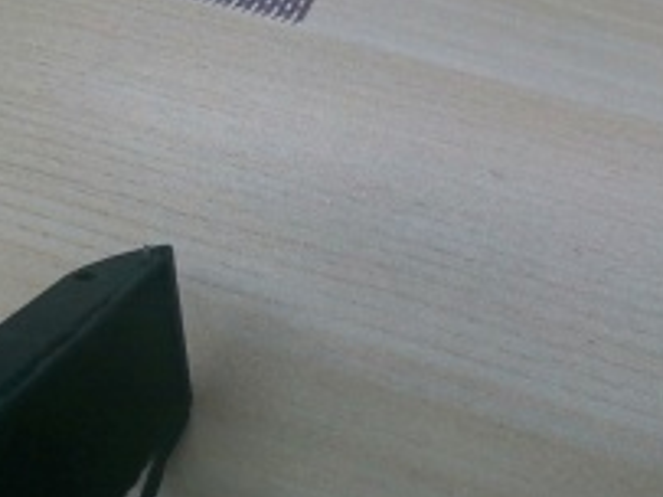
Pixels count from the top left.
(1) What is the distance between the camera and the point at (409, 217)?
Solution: 11.0 centimeters
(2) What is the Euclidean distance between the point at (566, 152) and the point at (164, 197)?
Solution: 6.5 centimeters
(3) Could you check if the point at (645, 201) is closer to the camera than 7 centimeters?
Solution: No
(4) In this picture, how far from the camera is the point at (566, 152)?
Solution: 11.1 centimeters
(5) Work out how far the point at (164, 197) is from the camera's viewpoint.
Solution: 11.7 centimeters
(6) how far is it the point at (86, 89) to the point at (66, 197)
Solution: 2.1 centimeters
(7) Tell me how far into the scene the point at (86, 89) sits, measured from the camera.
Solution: 12.9 centimeters
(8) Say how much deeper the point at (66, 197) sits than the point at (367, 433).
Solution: 2.3 centimeters
